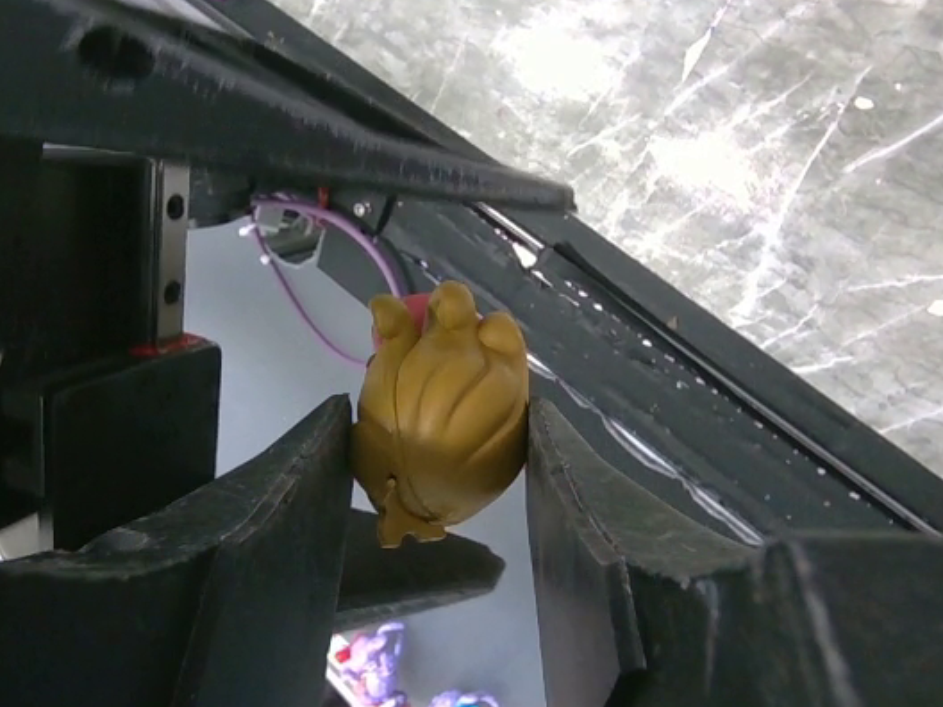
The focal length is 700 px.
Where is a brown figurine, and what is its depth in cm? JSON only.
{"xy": [440, 436], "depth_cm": 12.9}
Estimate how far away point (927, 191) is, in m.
0.331
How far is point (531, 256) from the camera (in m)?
0.471
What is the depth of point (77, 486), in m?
0.138
